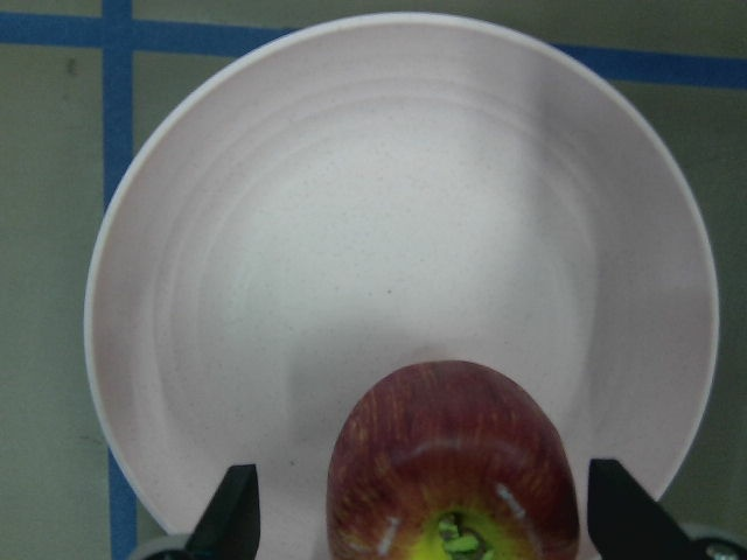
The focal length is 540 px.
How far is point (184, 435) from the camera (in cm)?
19.0
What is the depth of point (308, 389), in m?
0.195
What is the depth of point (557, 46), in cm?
18.2
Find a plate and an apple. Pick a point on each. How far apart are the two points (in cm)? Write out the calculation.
Plate: pixel (390, 191), depth: about 18.4 cm
Apple: pixel (449, 469), depth: about 13.1 cm
Difference across the image: about 7.7 cm
Depth difference = 18.4 - 13.1 = 5.3 cm
Straight-line distance = sqrt(difference across the image^2 + depth difference^2) = sqrt(7.7^2 + 5.3^2) = 9.3 cm
